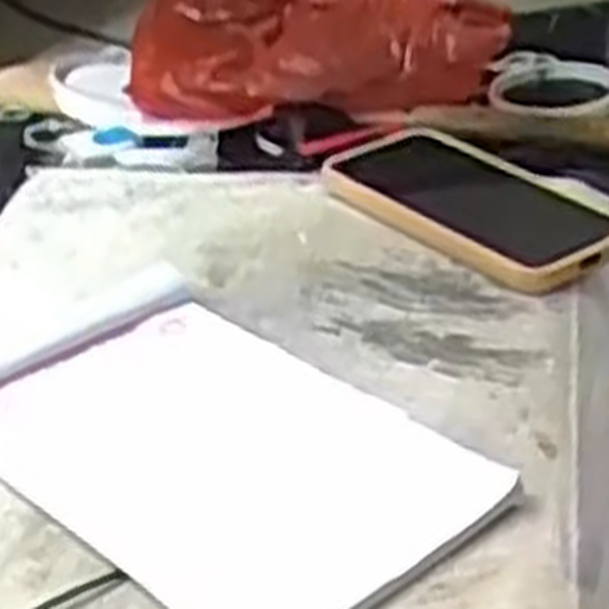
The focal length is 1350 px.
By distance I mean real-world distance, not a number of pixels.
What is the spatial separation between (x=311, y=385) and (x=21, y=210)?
0.775 feet

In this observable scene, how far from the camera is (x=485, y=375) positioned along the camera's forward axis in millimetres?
567

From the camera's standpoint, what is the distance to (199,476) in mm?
598

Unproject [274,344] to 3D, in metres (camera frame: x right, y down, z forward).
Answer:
(-0.013, 0.017, 0.579)

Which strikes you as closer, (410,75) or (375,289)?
(375,289)

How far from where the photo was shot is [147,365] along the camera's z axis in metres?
0.599

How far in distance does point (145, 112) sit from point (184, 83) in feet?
0.098

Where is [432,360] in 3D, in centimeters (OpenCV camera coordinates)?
(5.5, 2.4, 58.2)

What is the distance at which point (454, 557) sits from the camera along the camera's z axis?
463 mm

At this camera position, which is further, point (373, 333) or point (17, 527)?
point (373, 333)

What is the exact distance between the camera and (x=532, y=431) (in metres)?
0.530

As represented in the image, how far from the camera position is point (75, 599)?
18.14 inches

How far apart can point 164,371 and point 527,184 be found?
23.1 centimetres

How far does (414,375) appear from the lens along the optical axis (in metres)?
0.573

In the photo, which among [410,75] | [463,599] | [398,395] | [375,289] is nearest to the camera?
[463,599]

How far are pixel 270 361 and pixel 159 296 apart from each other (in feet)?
0.239

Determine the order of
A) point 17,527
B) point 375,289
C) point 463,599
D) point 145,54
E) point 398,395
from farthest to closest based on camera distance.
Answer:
1. point 145,54
2. point 375,289
3. point 398,395
4. point 17,527
5. point 463,599

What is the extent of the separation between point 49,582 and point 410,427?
150 mm

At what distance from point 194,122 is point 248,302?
0.260 m

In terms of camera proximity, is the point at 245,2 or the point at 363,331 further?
the point at 245,2

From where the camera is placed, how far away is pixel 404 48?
83.6 centimetres

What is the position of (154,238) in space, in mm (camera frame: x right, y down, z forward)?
(-77, -33, 713)

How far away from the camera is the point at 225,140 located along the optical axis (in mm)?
851
